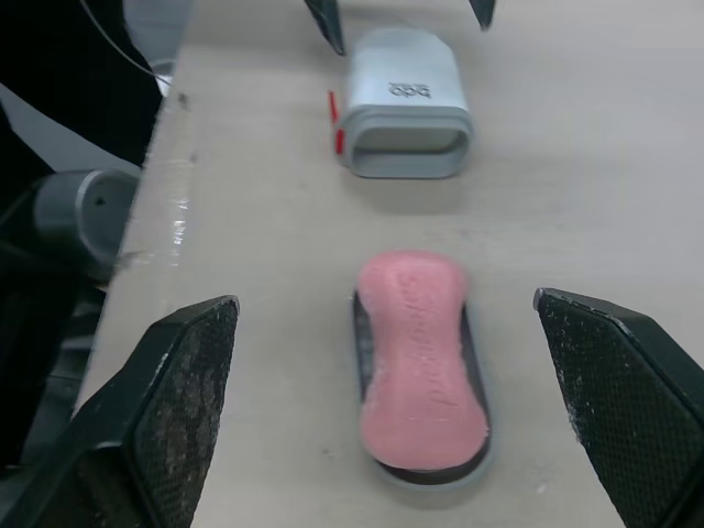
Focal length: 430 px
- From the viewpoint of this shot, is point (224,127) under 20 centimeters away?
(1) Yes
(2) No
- 2
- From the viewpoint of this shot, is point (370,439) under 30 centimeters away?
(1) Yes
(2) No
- 1
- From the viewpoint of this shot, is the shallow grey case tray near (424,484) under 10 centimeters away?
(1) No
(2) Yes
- 1
